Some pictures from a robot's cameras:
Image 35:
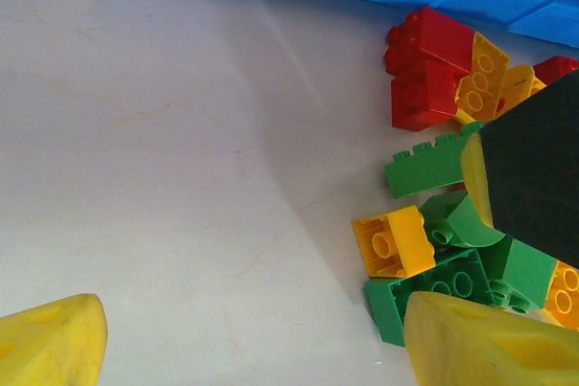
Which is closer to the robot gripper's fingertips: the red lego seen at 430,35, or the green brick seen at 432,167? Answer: the green brick
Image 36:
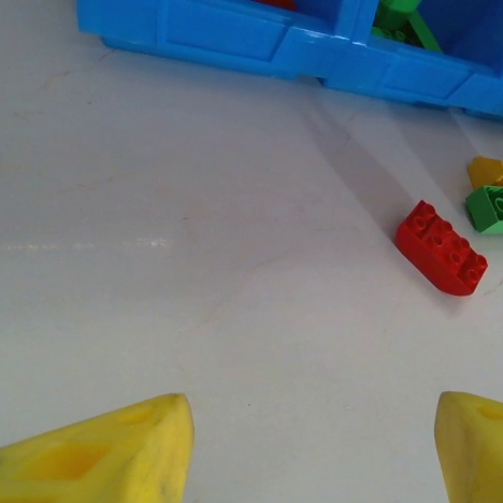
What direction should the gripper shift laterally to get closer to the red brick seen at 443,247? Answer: right
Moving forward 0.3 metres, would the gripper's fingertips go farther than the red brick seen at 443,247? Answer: yes
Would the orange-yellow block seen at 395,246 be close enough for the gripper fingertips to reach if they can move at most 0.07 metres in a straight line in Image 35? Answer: no
